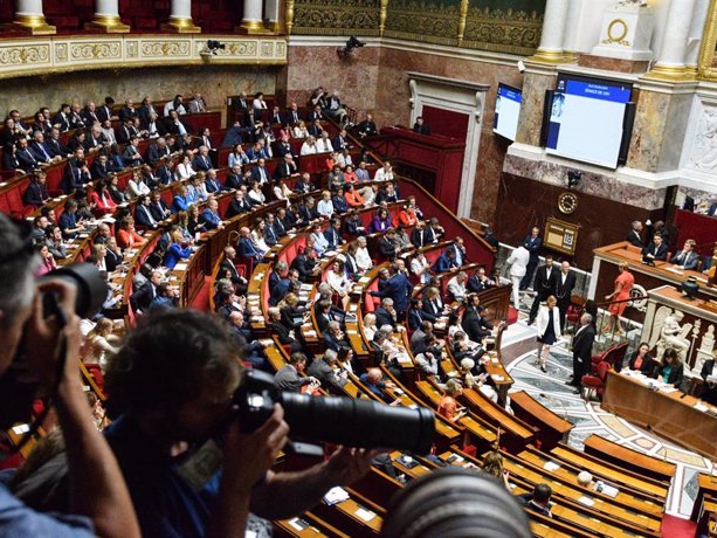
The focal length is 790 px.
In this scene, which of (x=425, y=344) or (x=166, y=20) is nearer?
(x=425, y=344)

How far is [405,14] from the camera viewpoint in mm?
19876

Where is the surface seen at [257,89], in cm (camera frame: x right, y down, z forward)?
(-246, -439, 1922)

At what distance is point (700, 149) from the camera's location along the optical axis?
50.4 ft

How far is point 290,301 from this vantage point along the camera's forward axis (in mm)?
9568

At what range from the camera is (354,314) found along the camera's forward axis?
34.5 feet

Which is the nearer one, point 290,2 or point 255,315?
point 255,315

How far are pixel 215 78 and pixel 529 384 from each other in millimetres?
10490

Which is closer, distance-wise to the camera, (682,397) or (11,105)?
(682,397)

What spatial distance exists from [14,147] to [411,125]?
11218 mm

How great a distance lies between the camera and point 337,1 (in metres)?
19.5

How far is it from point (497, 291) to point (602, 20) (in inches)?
257

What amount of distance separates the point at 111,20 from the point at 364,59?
730 cm

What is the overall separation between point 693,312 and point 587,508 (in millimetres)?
5998

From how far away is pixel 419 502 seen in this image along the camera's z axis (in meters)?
1.13

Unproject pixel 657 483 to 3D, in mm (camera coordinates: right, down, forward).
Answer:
(3152, 2260, 8322)

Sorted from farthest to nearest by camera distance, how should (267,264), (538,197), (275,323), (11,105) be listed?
(538,197)
(11,105)
(267,264)
(275,323)

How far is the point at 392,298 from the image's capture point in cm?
1173

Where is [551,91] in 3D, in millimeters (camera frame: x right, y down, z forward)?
(4025, -3697, 16459)

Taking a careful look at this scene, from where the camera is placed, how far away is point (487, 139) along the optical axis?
1862 centimetres

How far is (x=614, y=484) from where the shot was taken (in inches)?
315

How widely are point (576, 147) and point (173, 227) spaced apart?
894cm

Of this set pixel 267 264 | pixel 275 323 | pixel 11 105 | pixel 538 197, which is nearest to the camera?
pixel 275 323
